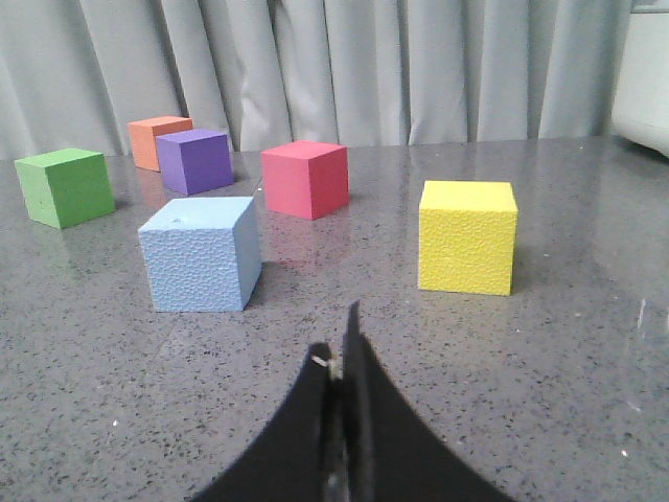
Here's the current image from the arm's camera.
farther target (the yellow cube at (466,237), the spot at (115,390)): the yellow cube at (466,237)
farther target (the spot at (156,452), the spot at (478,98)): the spot at (478,98)
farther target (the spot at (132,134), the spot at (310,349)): the spot at (132,134)
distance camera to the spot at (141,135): 679 millimeters
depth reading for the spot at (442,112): 743 millimeters
